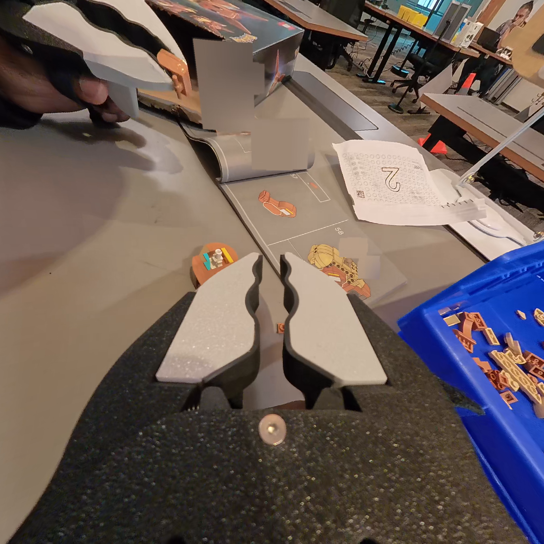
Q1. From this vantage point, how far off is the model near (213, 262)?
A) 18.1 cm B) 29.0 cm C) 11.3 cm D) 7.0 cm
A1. A

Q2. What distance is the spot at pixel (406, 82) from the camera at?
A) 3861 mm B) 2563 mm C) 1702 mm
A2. A

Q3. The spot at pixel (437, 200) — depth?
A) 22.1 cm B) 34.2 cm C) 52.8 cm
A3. B

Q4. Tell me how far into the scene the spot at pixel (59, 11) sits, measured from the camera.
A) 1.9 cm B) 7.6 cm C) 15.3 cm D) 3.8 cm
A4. C

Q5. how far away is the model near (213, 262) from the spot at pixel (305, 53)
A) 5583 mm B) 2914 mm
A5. B

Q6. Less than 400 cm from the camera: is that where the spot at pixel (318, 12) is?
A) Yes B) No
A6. A

